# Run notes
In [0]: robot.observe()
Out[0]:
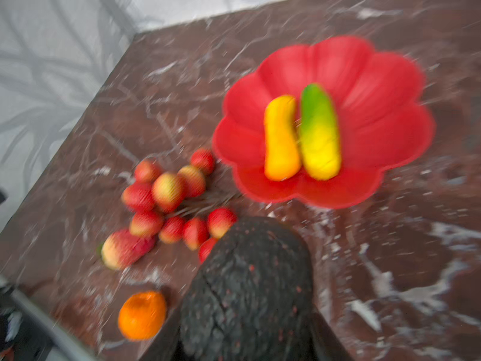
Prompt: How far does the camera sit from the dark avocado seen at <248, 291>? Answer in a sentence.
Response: It's 6.0 centimeters away.

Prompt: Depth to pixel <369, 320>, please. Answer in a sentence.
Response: Its depth is about 19.3 centimeters.

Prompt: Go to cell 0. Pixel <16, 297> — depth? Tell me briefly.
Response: Roughly 35.7 centimeters.

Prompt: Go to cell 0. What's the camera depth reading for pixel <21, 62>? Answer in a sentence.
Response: The camera is 51.8 centimeters from pixel <21, 62>.

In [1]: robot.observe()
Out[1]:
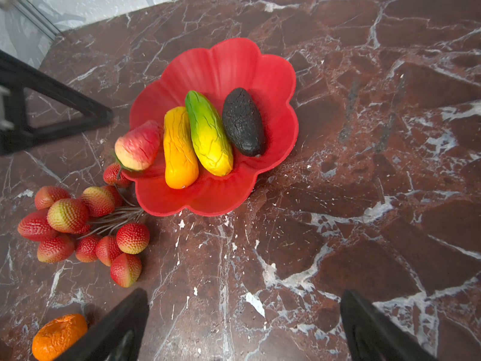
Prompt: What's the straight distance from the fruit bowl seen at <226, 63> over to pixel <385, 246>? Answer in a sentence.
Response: I'd say 30.4 centimeters.

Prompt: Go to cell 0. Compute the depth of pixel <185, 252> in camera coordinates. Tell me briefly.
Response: Somewhere near 28.7 centimeters.

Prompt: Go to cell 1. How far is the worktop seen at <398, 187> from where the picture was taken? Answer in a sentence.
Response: It's 21.7 centimeters away.

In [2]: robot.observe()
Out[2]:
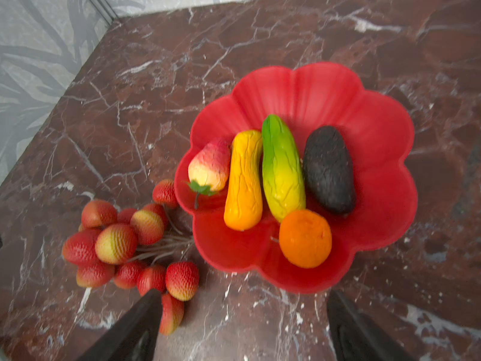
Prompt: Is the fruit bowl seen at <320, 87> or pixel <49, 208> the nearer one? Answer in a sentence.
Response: The closer one is the fruit bowl seen at <320, 87>.

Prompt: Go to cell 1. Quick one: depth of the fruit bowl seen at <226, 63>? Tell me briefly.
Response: Close to 31.0 centimeters.

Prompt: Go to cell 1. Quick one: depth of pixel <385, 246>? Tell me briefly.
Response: 20.3 centimeters or so.

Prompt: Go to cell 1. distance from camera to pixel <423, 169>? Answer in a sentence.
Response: It's 21.6 centimeters away.

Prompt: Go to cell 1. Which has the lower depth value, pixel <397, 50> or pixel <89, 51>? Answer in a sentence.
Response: It's pixel <397, 50>.

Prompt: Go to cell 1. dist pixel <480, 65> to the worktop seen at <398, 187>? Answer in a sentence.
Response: That's roughly 16.9 centimeters.

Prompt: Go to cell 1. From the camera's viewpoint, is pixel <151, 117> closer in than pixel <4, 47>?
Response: yes

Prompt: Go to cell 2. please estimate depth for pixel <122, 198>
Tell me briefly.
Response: Approximately 34.0 centimeters.

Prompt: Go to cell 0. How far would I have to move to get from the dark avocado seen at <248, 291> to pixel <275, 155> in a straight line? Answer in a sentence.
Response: They're about 20.6 centimeters apart.

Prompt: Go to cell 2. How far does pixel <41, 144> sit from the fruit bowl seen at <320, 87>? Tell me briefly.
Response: Best guess: 61.3 centimeters.

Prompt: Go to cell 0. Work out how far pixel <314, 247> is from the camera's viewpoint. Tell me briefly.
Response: 23.6 centimeters, roughly.

